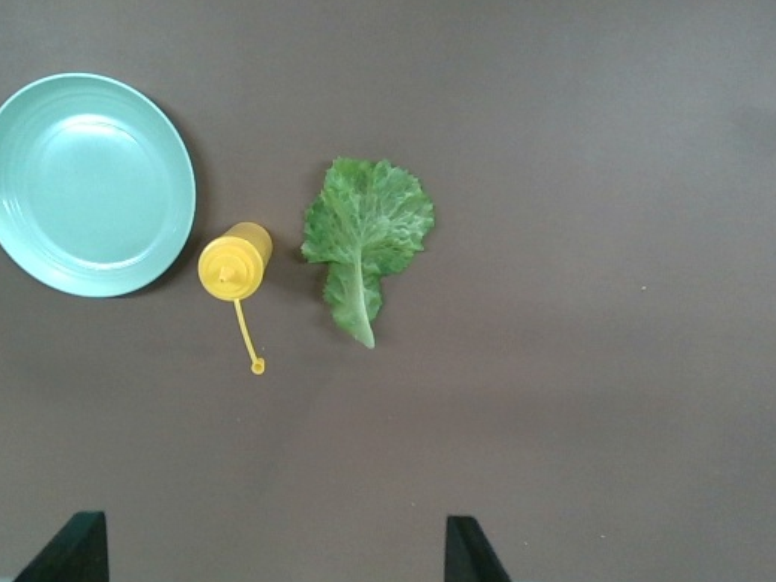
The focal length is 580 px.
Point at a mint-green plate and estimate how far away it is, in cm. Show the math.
Pixel: (85, 182)
Edges: (4, 102), (168, 266)
Size in pixels = √((168 - 4)² + (266 - 102)²) = 232 px
Physical size ≈ 19.9 cm
Distance from the camera = focal length × physical size / size in pixels = 580 × 19.9 / 232 = 49.8 cm
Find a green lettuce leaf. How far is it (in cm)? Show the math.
Pixel: (364, 236)
Edges: (327, 304), (396, 166)
Size in pixels = √((396 - 327)² + (304 - 166)²) = 154 px
Physical size ≈ 14.3 cm
Distance from the camera = focal length × physical size / size in pixels = 580 × 14.3 / 154 = 53.9 cm
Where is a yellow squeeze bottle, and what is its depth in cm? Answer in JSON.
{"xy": [236, 261], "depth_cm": 41.1}
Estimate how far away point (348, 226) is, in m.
0.54
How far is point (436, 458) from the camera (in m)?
0.61
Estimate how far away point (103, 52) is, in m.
0.52
